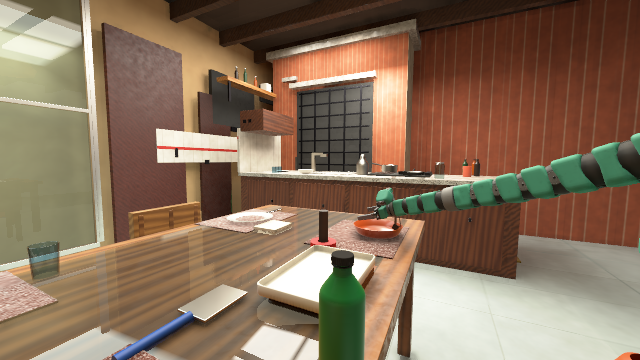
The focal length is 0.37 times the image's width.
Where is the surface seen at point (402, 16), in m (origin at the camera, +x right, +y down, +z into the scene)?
(1.244, -2.465, 3.796)

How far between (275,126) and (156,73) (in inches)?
64.72

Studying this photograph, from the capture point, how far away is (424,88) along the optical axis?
14.172 ft

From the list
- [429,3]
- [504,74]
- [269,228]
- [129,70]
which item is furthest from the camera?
[504,74]

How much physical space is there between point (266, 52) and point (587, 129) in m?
5.26

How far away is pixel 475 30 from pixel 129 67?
488.2 cm

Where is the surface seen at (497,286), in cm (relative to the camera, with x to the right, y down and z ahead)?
(160.2, 96.1, 227.3)

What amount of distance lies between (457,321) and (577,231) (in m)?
3.24

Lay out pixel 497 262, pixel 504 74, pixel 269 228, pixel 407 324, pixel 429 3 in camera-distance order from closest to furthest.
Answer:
pixel 269 228, pixel 407 324, pixel 497 262, pixel 429 3, pixel 504 74

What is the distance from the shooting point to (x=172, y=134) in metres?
3.45

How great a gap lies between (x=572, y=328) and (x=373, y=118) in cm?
314.8

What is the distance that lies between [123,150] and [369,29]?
3744mm

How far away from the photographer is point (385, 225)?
123.4cm

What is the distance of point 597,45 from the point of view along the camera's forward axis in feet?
11.01

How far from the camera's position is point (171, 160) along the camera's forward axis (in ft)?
11.34

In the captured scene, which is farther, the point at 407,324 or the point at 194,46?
the point at 194,46

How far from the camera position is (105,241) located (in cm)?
297.0

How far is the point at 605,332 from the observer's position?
5.479 ft

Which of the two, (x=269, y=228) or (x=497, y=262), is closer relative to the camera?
(x=269, y=228)

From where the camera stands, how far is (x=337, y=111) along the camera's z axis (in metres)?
4.22

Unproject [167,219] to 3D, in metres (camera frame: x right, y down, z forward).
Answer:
(-0.975, 0.253, 1.611)

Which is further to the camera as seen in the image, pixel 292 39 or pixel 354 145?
pixel 292 39

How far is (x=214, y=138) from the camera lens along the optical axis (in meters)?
4.08
